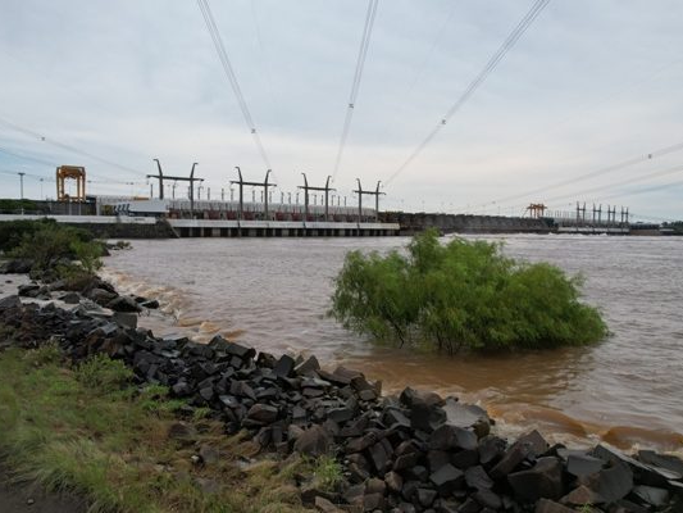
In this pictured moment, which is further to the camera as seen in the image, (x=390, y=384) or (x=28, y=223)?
(x=28, y=223)

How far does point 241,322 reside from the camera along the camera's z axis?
18.7m

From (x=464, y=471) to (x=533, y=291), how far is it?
28.5ft

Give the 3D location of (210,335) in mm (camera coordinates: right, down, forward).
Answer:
(-3717, 2242, 16215)

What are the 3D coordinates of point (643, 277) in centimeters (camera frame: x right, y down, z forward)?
(1977, 139, 3829)

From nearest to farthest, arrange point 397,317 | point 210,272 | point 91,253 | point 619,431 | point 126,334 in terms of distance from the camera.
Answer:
point 619,431
point 126,334
point 397,317
point 91,253
point 210,272

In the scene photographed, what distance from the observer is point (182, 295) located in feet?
83.5

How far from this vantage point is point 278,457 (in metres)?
6.50

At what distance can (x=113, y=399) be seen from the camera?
774 cm

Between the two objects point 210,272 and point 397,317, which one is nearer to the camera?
point 397,317

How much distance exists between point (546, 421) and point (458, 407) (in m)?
2.27

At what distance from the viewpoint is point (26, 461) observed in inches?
206

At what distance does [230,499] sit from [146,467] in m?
1.05

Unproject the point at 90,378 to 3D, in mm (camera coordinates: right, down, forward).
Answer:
(-3835, 1870, 8652)

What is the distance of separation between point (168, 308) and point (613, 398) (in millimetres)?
15789

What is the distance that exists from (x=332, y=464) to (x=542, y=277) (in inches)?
384

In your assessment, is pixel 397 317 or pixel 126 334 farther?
pixel 397 317

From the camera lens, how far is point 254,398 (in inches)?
319

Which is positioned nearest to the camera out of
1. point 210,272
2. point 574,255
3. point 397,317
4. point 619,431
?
point 619,431

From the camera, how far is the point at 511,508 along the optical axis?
5.52m

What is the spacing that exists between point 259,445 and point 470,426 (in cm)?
256

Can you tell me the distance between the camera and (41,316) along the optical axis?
1470 centimetres

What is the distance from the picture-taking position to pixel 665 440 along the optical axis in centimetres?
867
